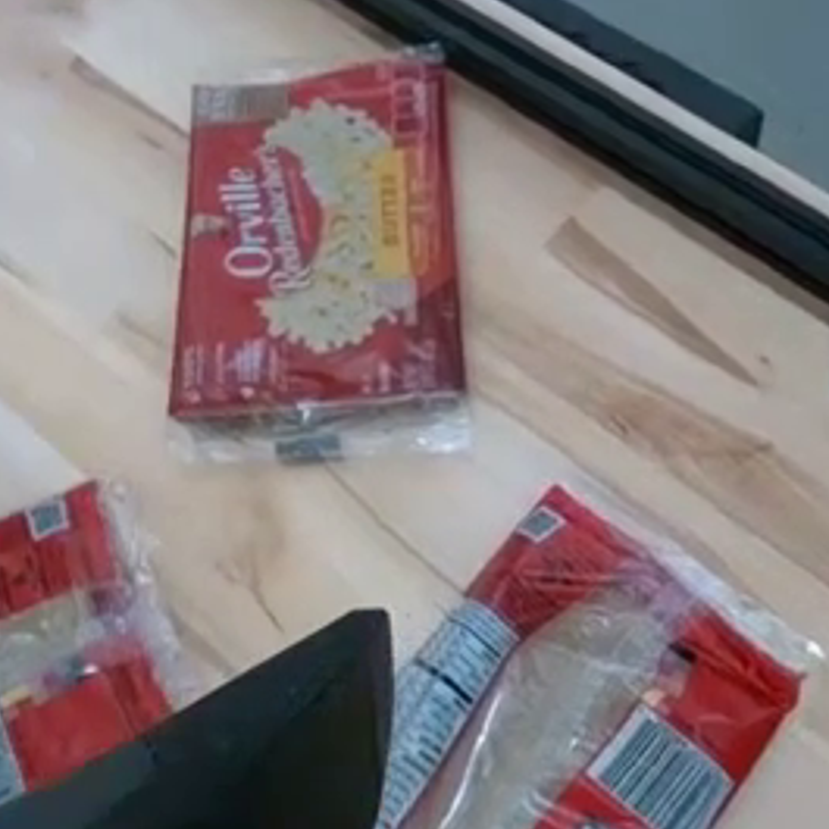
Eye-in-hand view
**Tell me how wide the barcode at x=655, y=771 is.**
Approximately 1.0 in

